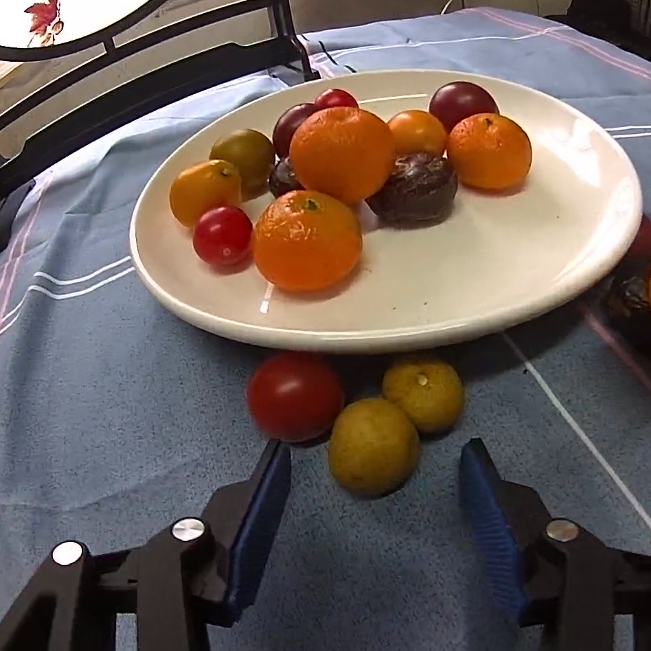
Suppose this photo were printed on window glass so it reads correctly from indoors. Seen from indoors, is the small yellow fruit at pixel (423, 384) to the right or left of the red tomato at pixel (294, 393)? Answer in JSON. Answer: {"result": "right"}
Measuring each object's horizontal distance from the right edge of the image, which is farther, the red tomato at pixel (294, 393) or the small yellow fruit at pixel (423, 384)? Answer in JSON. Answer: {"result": "the red tomato"}
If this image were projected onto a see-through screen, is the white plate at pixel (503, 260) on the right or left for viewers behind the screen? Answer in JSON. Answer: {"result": "left"}
